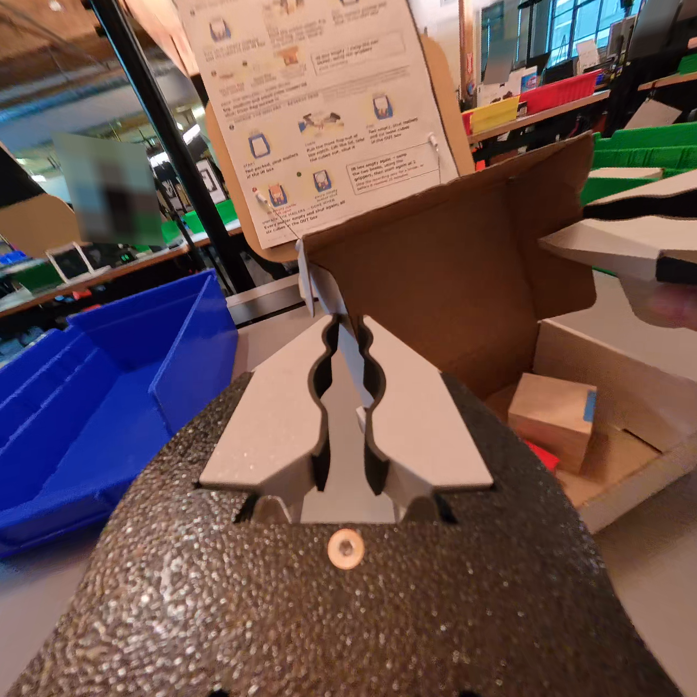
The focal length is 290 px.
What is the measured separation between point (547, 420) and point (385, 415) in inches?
5.28

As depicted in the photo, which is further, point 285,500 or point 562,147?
point 562,147

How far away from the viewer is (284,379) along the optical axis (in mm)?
93

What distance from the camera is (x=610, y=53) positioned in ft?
11.089

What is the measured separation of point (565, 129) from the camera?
170.2cm

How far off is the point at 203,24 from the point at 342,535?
23.30 inches

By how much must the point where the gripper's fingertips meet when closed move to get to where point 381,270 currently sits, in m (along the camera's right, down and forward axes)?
(0.019, -0.031, 0.019)

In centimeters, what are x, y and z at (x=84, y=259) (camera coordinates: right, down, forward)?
(-135.0, -45.6, 149.5)

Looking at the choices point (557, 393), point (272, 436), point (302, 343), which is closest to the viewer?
point (272, 436)

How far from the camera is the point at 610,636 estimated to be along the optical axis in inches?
1.72

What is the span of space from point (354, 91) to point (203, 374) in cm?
41.6

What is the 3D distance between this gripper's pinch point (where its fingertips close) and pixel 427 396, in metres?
0.075

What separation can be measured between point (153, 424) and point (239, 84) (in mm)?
442

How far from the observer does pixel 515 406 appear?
179 millimetres

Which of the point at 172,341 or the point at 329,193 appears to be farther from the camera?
the point at 172,341

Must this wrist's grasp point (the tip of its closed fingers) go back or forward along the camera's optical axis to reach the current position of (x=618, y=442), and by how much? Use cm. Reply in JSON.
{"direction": "forward", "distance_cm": 3.2}

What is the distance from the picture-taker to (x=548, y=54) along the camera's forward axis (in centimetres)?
345.1

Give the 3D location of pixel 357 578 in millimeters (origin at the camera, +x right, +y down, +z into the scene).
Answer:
(1, 37, 47)

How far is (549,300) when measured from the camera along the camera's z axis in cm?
19.3

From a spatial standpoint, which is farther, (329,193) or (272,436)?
(329,193)

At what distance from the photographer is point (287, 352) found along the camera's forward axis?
4.16 inches

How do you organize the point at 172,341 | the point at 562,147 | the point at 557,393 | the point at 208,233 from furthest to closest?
the point at 208,233 → the point at 172,341 → the point at 557,393 → the point at 562,147

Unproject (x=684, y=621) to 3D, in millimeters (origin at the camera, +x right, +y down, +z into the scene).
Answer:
(140, 113, 121)

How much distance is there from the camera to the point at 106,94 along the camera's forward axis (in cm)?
488.0

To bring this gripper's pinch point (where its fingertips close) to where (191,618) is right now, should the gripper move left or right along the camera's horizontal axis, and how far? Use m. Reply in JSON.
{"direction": "left", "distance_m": 0.023}

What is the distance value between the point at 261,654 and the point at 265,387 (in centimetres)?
6.0
